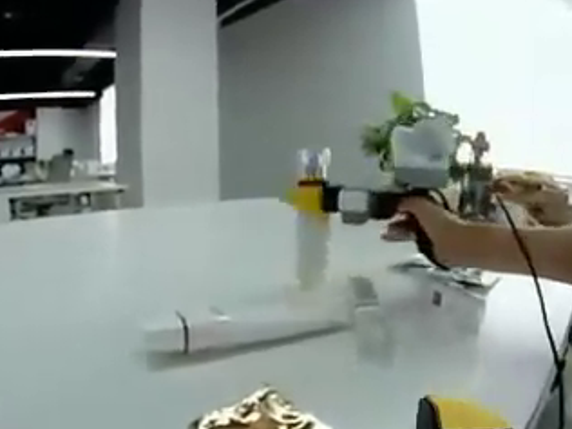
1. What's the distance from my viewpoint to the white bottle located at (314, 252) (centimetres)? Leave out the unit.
45.8
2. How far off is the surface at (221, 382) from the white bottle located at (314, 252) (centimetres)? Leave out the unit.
23.0
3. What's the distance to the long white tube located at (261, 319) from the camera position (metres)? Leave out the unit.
0.318
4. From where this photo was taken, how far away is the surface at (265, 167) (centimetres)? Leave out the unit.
390.4
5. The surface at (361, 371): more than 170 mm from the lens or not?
Yes.
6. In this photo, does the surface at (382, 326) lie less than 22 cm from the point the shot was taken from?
No.
